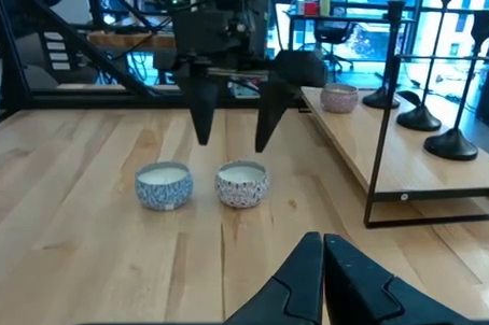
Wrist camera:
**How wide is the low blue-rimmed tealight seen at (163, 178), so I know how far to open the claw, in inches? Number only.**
2.3

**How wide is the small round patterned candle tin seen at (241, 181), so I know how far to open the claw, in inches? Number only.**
2.3

